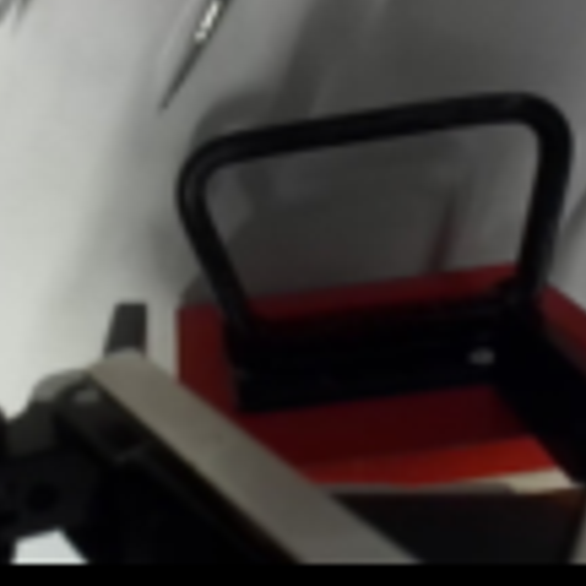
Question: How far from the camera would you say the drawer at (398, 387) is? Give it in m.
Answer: About 0.173 meters.

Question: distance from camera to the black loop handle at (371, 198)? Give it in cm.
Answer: About 22.1 centimeters.

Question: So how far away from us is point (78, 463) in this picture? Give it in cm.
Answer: About 10.1 centimeters.

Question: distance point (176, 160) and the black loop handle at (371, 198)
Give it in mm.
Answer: About 66 millimeters.

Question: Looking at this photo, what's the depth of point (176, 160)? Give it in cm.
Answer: About 20.4 centimeters.

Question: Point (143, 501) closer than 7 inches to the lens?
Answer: Yes.

